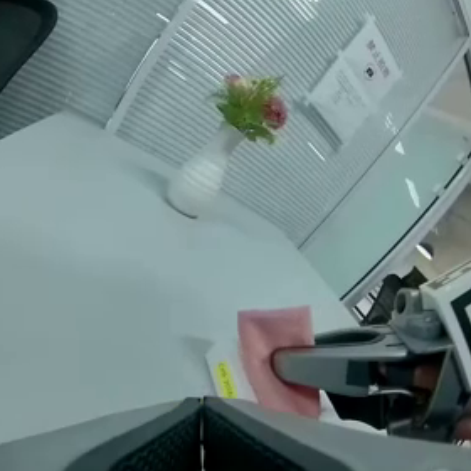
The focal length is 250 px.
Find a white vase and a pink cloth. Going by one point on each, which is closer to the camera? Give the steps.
White vase: at (197, 184), depth ≈ 48.9 cm
Pink cloth: at (264, 330), depth ≈ 21.1 cm
Compare the depths: 21.1 < 48.9
Closer to the camera: pink cloth
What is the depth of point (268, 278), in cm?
53.5
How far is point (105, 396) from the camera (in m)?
0.153
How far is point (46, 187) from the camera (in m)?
0.291
